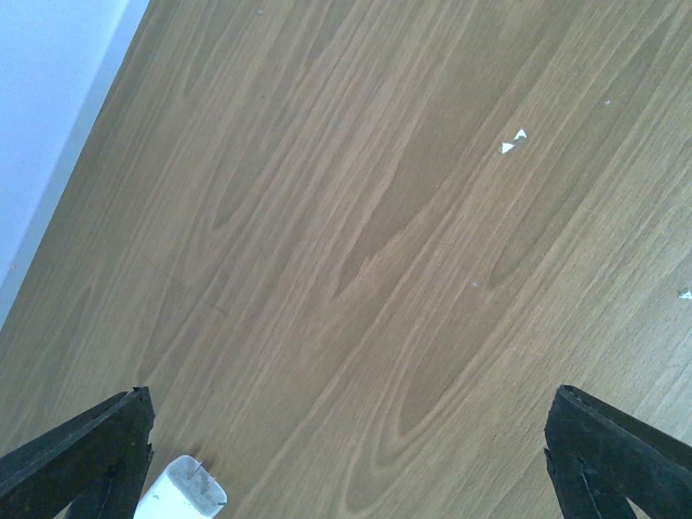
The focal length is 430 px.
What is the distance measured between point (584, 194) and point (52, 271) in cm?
35.7

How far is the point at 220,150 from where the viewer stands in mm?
275

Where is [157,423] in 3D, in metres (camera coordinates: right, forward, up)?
(-0.128, 0.287, -0.109)

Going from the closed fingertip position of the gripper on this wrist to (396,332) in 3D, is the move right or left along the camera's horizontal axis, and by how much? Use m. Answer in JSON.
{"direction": "right", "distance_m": 0.029}

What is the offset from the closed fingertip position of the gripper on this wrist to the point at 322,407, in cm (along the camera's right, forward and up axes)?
(-1.4, 16.1, -5.2)

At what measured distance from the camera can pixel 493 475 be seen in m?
0.230

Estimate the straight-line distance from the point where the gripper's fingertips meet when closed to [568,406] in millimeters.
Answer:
46

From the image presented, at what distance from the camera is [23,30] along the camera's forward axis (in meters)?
0.263

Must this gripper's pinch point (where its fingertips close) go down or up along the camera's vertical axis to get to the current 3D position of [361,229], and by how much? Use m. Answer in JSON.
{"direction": "up", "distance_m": 0.054}

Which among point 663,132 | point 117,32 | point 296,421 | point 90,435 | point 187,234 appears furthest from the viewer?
point 117,32

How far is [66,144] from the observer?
0.320 m

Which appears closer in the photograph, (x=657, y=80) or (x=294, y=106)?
(x=657, y=80)

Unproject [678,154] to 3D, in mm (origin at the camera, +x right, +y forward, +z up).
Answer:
(166, 208, 55)

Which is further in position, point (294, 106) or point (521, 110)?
point (294, 106)

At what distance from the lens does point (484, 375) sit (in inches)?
9.12

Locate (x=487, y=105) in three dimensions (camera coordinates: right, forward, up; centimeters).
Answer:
(7.8, 23.2, 8.7)

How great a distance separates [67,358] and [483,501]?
29.7 cm

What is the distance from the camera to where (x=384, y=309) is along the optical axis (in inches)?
9.70

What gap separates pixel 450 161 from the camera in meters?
0.237

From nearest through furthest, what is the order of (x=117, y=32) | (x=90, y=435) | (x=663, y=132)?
(x=90, y=435) → (x=663, y=132) → (x=117, y=32)

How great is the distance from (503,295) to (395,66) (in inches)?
5.69

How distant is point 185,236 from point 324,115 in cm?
12.1

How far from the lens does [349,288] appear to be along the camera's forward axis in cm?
25.2

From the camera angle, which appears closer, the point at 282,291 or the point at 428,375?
the point at 428,375

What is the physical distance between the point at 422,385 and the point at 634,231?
136mm

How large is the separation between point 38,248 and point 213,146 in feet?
0.536

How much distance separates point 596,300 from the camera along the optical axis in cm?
21.7
